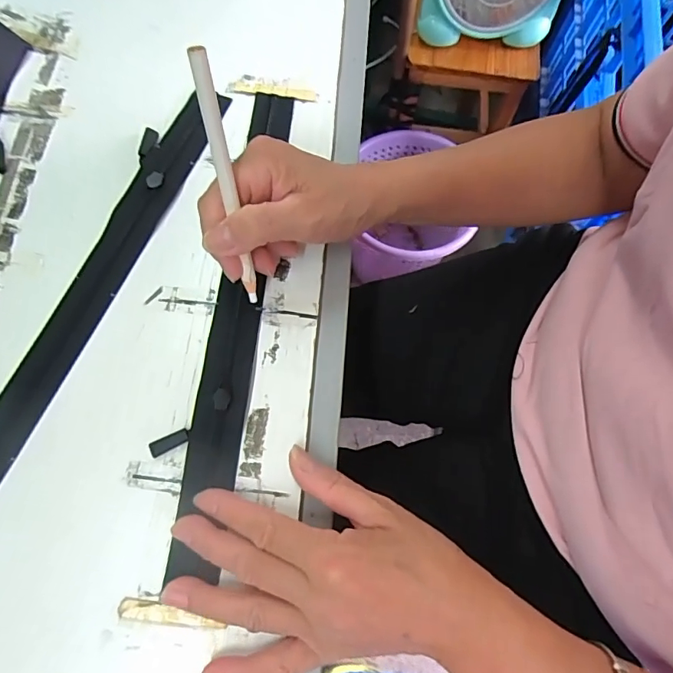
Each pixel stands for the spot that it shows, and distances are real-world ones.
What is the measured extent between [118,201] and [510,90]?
2.411 feet

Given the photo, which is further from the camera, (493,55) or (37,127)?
(493,55)

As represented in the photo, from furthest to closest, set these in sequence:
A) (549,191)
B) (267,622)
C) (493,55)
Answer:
(493,55) → (549,191) → (267,622)

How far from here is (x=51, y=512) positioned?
0.274 meters

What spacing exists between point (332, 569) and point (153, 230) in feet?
0.815

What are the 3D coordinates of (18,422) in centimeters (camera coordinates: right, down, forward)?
(-19.5, 5.3, 29.1)

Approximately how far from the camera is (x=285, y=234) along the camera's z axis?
269 mm

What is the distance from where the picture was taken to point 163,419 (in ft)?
0.966

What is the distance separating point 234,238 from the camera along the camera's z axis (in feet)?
0.873

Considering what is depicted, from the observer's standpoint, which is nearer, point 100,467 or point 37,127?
point 100,467

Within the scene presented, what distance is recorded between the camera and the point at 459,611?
240mm

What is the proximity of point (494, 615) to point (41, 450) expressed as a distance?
0.887 ft

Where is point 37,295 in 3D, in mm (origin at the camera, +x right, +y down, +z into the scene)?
(-198, -27, 315)

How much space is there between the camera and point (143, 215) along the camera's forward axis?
0.335 metres

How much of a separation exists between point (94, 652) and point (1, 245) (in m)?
0.263

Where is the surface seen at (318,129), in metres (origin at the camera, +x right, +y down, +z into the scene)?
(-0.015, -0.168, 0.385)

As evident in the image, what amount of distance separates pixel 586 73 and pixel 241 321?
0.760 metres

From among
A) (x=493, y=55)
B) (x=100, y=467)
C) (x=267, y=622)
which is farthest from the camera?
(x=493, y=55)

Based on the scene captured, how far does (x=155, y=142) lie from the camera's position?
1.153 ft

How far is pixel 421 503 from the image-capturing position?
1.336ft

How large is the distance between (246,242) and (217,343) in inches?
3.09

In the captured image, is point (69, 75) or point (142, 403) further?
point (69, 75)

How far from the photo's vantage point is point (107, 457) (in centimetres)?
28.6
